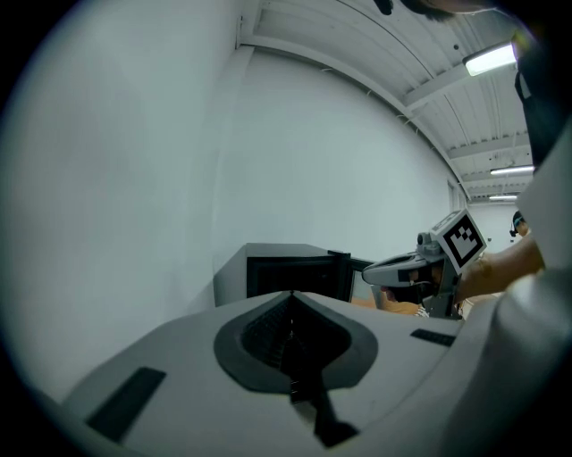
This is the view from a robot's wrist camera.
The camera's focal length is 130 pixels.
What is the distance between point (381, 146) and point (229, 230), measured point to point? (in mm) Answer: That's roughly 1541 mm.
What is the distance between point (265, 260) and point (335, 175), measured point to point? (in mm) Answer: That's roughly 797 mm.
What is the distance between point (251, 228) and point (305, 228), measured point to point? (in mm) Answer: That's roughly 330 mm.
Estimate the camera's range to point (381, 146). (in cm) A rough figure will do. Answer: 106 cm or so.
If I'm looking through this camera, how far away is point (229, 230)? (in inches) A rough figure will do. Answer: Estimated at 28 in.
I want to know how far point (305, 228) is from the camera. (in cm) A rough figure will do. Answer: Close to 85 cm.
